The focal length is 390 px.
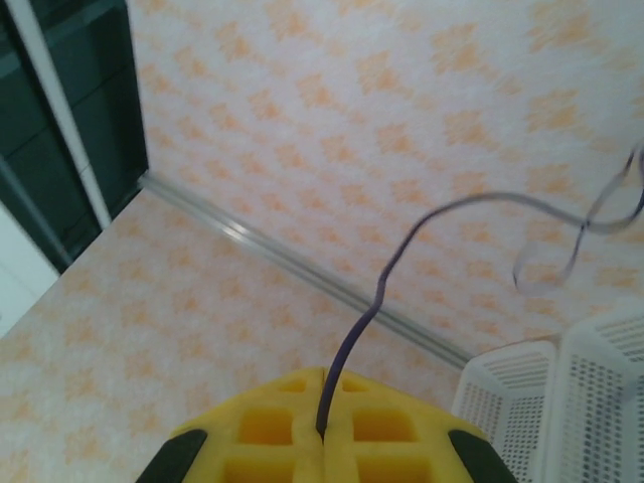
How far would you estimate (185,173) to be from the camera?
2.639 ft

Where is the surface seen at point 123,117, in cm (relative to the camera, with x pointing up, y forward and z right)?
(104.3, 336.6, -174.9)

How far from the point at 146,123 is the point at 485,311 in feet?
2.384

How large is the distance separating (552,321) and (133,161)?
3827 mm

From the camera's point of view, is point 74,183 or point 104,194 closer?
point 74,183

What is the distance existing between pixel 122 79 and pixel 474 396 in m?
3.482

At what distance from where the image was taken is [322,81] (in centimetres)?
50.1

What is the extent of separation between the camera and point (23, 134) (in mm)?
2438

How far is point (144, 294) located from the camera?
768mm

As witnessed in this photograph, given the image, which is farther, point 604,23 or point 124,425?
point 124,425

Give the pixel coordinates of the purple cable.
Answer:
(380, 289)

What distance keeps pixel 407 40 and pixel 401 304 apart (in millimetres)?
568

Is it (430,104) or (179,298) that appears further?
(179,298)

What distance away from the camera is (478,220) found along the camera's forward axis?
574mm

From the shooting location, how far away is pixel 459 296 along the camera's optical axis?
74.0 centimetres

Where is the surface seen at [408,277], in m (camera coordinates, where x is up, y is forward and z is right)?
(-0.076, 0.764, 0.159)

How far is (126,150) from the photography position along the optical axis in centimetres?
355.3

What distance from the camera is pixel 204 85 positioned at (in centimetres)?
59.0
